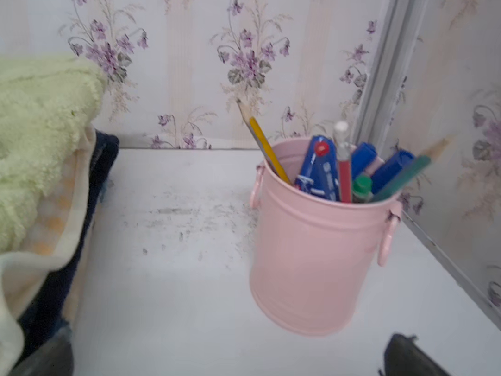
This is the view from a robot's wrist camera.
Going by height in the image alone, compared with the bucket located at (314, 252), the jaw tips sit lower.
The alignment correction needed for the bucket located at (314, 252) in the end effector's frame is 5.9 cm right and 4.6 cm down.
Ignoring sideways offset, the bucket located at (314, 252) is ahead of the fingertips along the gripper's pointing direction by 9.9 cm.
